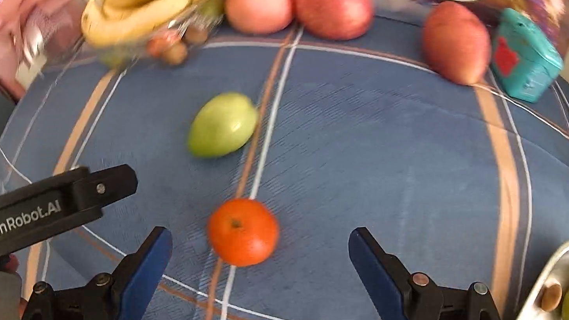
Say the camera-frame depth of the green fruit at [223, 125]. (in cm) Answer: 15.4 cm.
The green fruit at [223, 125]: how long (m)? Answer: 0.055 m.
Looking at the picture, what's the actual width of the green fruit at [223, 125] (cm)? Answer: 3.8 cm.
